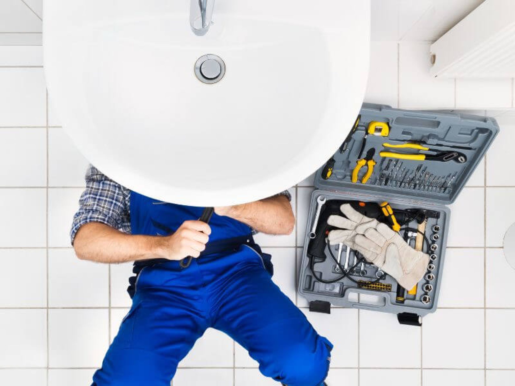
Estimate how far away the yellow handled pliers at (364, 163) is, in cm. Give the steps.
Opposite edges: (373, 147), (356, 182)
Actual span parallel to the image plane: about 12.1 cm
Span in pixels = sqrt((373 - 356)^2 + (182 - 147)^2) = 39 px
Focal length: about 420 px
Depth = focal length * actual span / span in pixels = 420 * 12.1 / 39 = 130.3 cm
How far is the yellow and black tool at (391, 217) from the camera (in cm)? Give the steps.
Opposite edges: (382, 202), (399, 231)
Actual span parallel to the image plane: about 11.5 cm
Span in pixels = sqrt((399 - 382)^2 + (231 - 202)^2) = 34 px
Depth = focal length * actual span / span in pixels = 420 * 11.5 / 34 = 142.1 cm
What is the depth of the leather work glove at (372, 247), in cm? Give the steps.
Opposite edges: (328, 217), (424, 274)
Actual span parallel to the image plane: about 37.6 cm
Span in pixels = sqrt((424 - 328)^2 + (274 - 217)^2) = 112 px
Depth = focal length * actual span / span in pixels = 420 * 37.6 / 112 = 141.0 cm
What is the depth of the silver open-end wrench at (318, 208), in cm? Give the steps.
Opposite edges: (322, 195), (309, 238)
Actual span parallel to the image plane: about 15.0 cm
Span in pixels = sqrt((322 - 309)^2 + (238 - 195)^2) = 45 px
Depth = focal length * actual span / span in pixels = 420 * 15.0 / 45 = 140.0 cm
